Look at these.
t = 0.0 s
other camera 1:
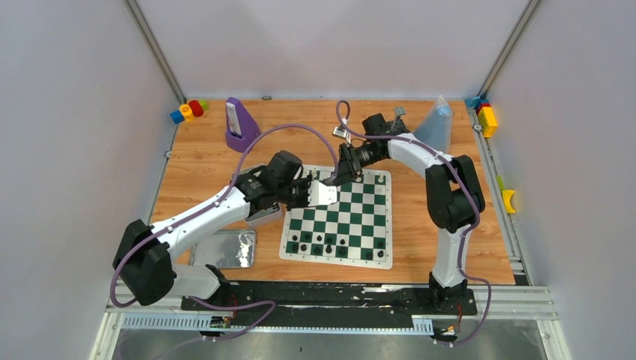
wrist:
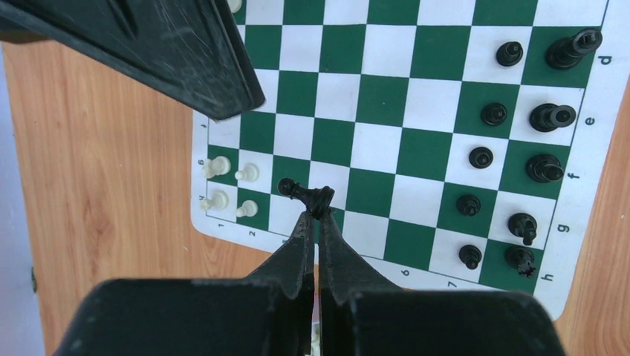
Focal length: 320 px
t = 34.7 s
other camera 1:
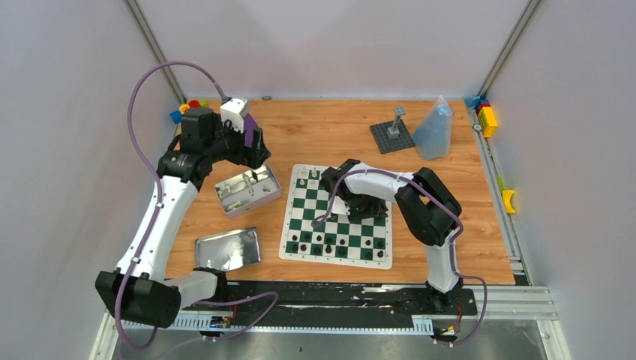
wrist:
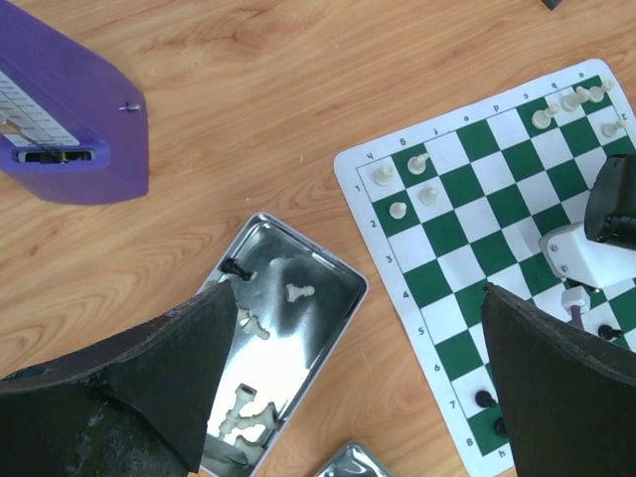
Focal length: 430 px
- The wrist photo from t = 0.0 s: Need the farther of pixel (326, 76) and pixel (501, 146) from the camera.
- Pixel (326, 76)
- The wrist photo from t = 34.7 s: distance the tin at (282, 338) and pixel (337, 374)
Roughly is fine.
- Around 0.06 meters
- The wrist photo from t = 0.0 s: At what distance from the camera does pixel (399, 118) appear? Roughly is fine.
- Around 0.25 meters
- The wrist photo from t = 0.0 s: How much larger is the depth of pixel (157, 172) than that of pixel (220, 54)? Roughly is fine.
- Around 0.26 meters
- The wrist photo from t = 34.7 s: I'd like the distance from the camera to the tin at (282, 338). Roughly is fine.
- Around 0.39 meters
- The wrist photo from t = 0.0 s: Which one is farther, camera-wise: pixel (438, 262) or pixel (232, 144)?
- Pixel (232, 144)
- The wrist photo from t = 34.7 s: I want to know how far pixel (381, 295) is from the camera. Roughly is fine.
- Around 0.40 meters
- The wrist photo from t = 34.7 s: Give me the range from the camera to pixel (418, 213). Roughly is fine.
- Around 0.41 meters
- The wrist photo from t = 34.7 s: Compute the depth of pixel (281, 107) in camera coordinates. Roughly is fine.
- Around 0.43 meters
